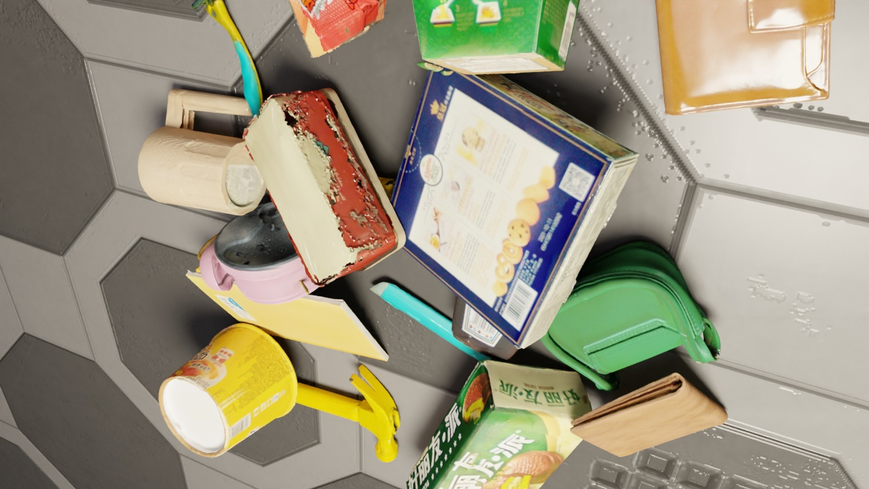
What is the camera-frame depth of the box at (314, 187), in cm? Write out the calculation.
Opposite edges: (279, 94), (364, 270)
True size parallel to the image plane ≈ 17.9 cm
Apparent size = √((364 - 279)² + (270 - 94)²) = 195 px
Focal length ≈ 620 px
Distance from the camera = focal length × true size / apparent size = 620 × 17.9 / 195 = 56.9 cm
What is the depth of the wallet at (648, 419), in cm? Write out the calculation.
Opposite edges: (580, 437), (706, 396)
True size parallel to the image plane ≈ 12.3 cm
Apparent size = √((706 - 580)² + (437 - 396)²) = 133 px
Distance from the camera = focal length × true size / apparent size = 620 × 12.3 / 133 = 57.3 cm
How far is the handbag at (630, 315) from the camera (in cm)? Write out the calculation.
Opposite edges: (548, 350), (680, 270)
True size parallel to the image plane ≈ 13.5 cm
Apparent size = √((680 - 548)² + (350 - 270)²) = 154 px
Distance from the camera = focal length × true size / apparent size = 620 × 13.5 / 154 = 54.4 cm
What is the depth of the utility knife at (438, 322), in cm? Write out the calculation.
Opposite edges: (375, 284), (490, 358)
True size parallel to the image plane ≈ 14.8 cm
Apparent size = √((490 - 375)² + (358 - 284)²) = 137 px
Distance from the camera = focal length × true size / apparent size = 620 × 14.8 / 137 = 67.0 cm
